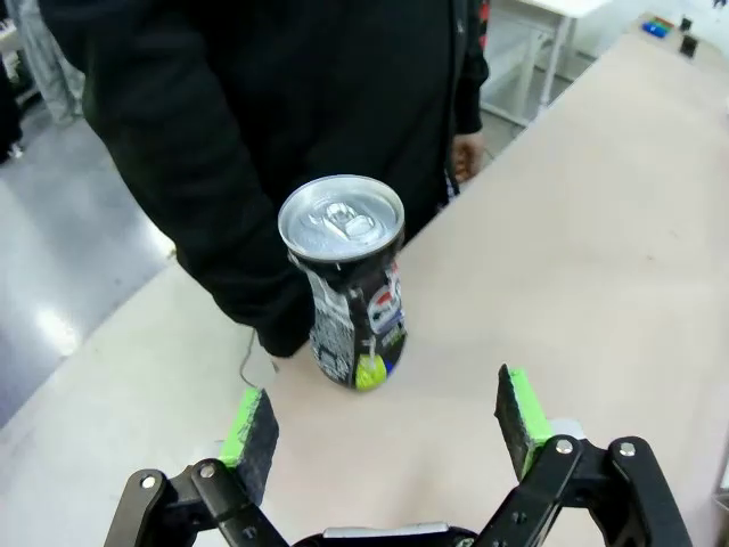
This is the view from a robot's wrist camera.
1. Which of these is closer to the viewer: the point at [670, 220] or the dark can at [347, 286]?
the dark can at [347, 286]
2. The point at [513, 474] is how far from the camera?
20.1 cm
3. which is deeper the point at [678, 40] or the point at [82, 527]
the point at [678, 40]
